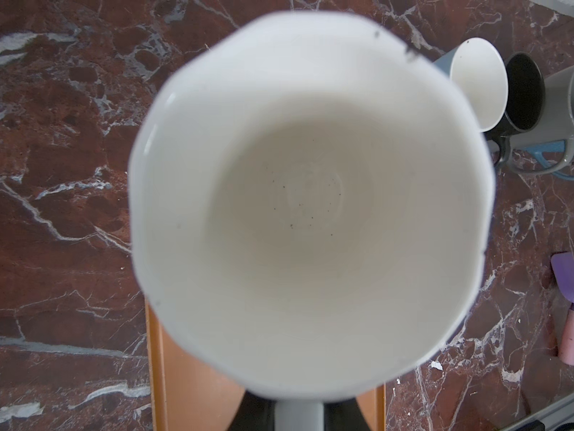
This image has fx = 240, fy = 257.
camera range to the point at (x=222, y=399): 269 millimetres.
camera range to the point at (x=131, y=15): 235 millimetres.
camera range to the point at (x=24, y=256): 221 millimetres.
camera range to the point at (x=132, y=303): 245 millimetres.
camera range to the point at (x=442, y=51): 341 millimetres.
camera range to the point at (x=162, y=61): 243 millimetres.
